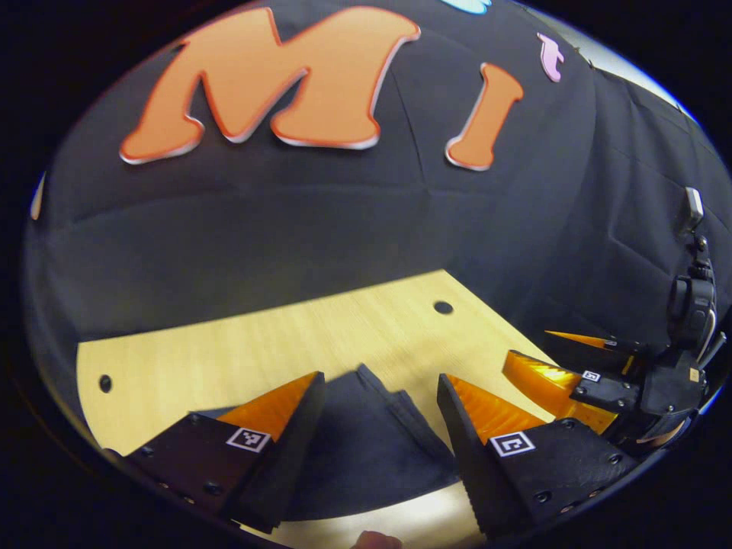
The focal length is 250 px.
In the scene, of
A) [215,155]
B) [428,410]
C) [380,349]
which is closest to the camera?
[215,155]

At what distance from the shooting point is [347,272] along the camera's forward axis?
0.510 meters

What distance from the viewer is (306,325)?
449mm

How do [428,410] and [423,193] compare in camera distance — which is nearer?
[428,410]

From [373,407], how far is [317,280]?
29.2 cm

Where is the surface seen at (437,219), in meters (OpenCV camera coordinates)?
(0.157, -0.139, 0.515)

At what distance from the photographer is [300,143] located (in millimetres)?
265

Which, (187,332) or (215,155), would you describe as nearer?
(215,155)

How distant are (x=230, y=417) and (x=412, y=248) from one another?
51.6cm

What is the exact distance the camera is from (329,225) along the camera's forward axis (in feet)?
1.313

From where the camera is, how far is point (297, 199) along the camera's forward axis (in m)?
0.335

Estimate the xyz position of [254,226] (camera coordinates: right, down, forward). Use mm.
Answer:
(-168, -82, 332)

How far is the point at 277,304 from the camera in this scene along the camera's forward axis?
0.473m

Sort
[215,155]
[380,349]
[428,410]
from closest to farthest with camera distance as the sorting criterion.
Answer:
[215,155], [428,410], [380,349]

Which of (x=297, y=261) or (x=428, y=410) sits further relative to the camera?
(x=297, y=261)

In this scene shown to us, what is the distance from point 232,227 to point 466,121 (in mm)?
437

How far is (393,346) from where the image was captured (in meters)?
0.429

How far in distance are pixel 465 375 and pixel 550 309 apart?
724mm

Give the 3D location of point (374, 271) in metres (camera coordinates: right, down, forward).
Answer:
(0.018, -0.009, 0.547)

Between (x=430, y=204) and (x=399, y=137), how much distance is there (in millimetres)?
189

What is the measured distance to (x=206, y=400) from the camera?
0.886 feet

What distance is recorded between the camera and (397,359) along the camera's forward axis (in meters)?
0.401

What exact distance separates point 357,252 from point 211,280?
0.923 feet
